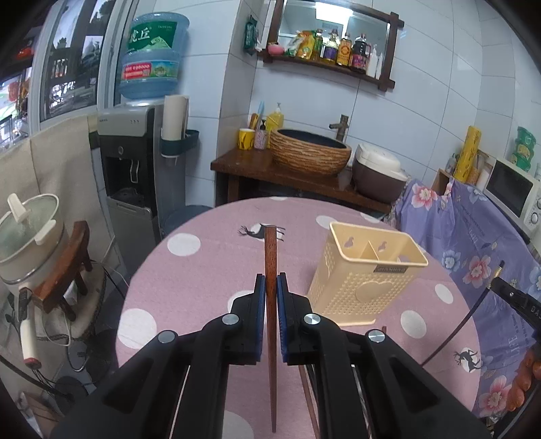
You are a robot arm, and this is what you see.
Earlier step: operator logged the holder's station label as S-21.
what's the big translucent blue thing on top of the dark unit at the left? water dispenser bottle
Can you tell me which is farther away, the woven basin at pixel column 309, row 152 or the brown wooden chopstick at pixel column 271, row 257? the woven basin
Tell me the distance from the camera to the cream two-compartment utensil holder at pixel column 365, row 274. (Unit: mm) ~224 millimetres
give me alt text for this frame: A kitchen with long thin sticks over a pink table, a cream open-topped holder, and a wooden bench behind.
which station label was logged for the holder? S-21
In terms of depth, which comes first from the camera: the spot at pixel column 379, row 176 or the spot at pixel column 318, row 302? the spot at pixel column 318, row 302
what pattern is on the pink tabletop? white round dots
